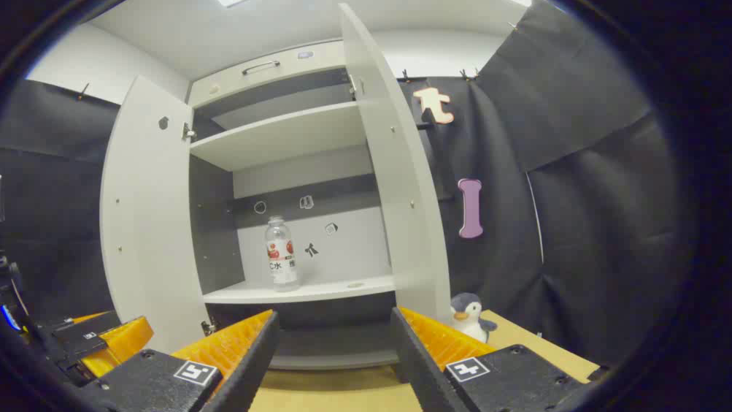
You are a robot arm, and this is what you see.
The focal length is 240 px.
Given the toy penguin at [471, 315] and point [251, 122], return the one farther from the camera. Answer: That's point [251, 122].
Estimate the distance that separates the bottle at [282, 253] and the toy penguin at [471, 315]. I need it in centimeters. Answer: About 48.8 cm apart.
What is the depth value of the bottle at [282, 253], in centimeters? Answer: 50.1 cm or so.
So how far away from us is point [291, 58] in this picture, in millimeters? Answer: The camera is 505 mm from point [291, 58].
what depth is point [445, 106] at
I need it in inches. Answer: Approximately 40.8 in.
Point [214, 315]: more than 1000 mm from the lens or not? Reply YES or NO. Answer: NO
